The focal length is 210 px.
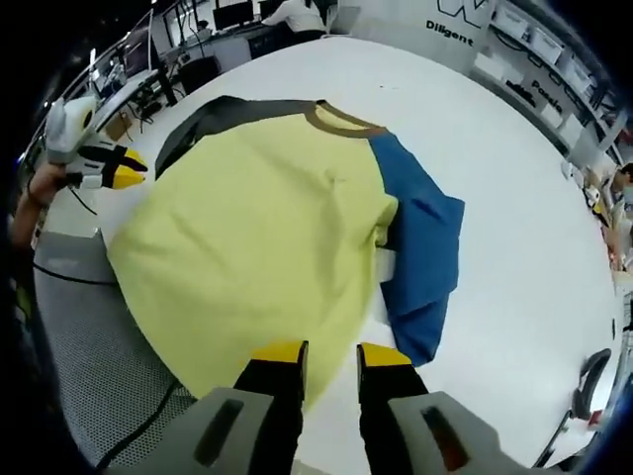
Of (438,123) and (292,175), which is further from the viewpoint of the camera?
(438,123)

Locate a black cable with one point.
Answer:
(69, 276)

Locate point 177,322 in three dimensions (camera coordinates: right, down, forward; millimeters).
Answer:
(-160, 78, 168)

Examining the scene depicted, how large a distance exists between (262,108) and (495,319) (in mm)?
472

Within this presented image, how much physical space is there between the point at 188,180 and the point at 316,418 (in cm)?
32.4

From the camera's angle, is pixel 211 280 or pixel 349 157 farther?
pixel 349 157

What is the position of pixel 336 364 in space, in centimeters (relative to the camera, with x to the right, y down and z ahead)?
(0.7, 10.2, 16.3)

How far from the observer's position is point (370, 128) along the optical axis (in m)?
0.274

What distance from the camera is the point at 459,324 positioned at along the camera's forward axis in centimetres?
17.7

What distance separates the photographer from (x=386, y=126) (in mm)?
285

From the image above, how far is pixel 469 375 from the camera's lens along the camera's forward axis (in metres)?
0.154

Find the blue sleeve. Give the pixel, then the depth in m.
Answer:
(424, 246), 0.170 m

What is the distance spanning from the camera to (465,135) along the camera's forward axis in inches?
11.83

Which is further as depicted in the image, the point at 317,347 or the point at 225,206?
the point at 225,206

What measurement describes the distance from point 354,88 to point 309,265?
0.380 meters

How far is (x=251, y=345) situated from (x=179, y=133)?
35.7cm

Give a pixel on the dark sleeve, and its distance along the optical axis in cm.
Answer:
(213, 119), 27.7 cm

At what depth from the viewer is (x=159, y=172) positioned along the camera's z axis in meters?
0.233

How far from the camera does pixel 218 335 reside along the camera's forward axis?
0.548 ft

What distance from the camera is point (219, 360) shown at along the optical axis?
0.518 feet
